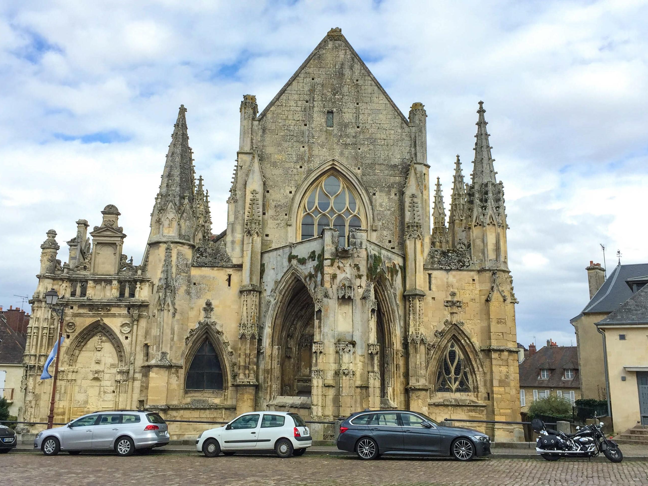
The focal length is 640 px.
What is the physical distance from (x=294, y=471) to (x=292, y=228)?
13.0m

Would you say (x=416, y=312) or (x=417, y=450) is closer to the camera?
(x=417, y=450)

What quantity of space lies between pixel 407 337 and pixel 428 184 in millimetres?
6227

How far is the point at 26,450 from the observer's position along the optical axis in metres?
16.9

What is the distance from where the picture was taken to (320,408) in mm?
18282

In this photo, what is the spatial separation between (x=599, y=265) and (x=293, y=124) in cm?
1977

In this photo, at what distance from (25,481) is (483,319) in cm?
1631

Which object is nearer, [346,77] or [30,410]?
[30,410]

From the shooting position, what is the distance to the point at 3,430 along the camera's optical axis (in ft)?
54.1

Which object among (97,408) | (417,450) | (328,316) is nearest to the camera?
(417,450)

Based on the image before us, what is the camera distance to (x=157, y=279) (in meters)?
22.8

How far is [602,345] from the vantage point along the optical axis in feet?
96.1

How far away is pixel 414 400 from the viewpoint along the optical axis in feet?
71.7

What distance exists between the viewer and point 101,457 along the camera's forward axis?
15253 mm

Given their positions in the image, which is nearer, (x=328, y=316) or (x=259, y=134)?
(x=328, y=316)

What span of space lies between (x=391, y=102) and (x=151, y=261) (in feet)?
36.9

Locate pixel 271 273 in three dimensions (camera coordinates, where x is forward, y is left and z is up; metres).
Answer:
(22.64, 1.85, -1.07)

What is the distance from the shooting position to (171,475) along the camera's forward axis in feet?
39.0

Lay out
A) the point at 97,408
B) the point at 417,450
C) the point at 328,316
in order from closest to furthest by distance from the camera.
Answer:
the point at 417,450 < the point at 328,316 < the point at 97,408

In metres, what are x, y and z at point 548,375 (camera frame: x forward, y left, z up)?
(43.87, -15.28, -8.99)

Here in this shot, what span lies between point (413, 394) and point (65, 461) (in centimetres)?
1165

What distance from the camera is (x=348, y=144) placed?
2528 centimetres

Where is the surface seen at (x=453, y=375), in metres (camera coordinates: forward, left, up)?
(23.06, -4.63, -4.75)
